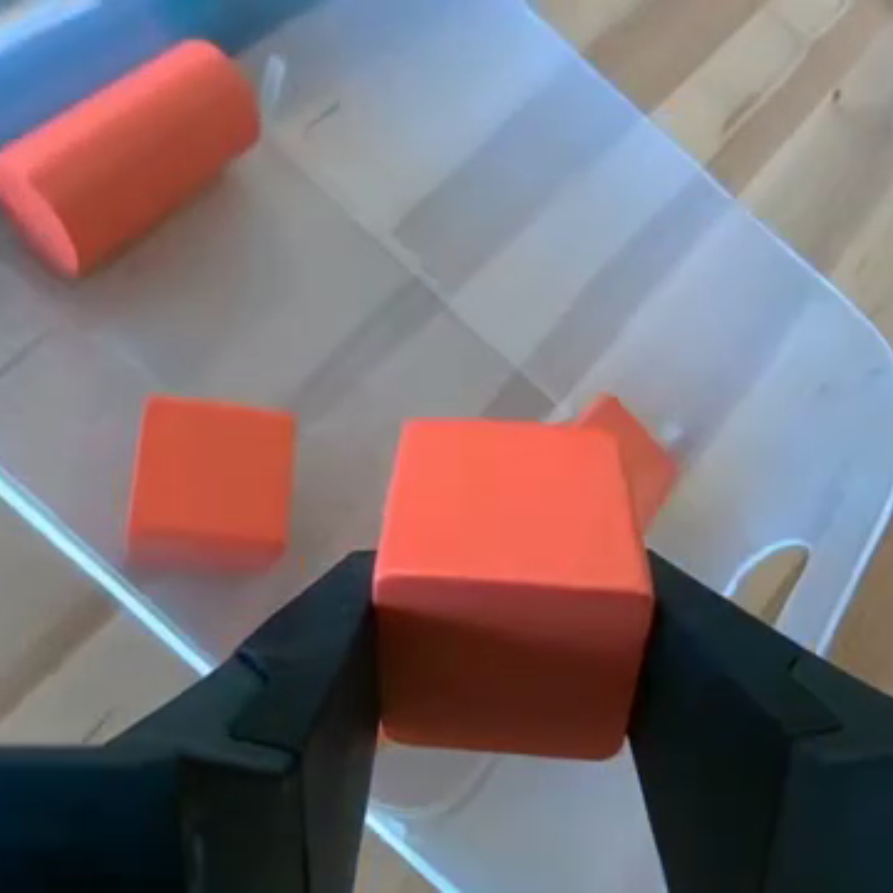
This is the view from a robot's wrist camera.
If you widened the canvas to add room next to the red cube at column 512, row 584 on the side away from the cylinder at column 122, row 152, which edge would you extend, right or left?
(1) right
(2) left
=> (1) right
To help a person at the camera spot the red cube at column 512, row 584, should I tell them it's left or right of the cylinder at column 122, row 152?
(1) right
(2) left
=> (1) right
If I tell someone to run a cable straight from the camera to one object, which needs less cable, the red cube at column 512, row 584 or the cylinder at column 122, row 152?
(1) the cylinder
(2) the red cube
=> (2) the red cube
